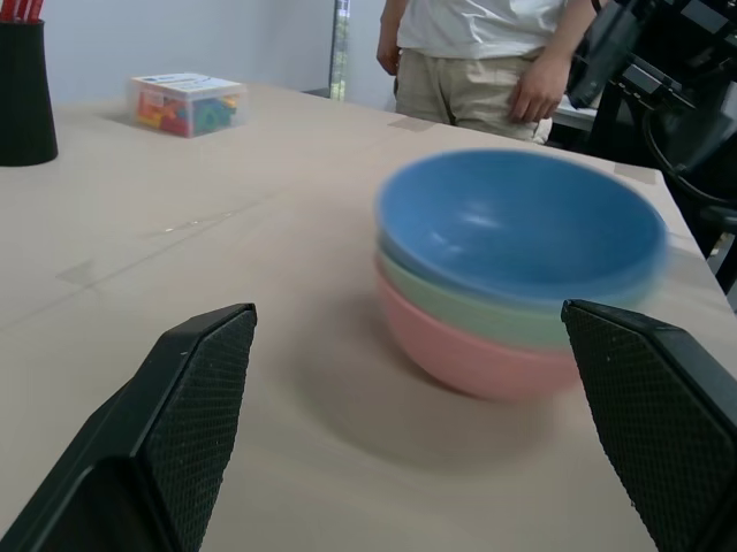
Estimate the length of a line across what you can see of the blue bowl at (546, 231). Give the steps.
True size ≈ 13.6 cm
Endpoints: (377, 206), (665, 250)
Apparent size = √((665 - 377)² + (250 - 206)²) = 291 px
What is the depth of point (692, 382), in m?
0.064
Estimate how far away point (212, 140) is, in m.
0.588
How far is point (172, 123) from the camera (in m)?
0.576
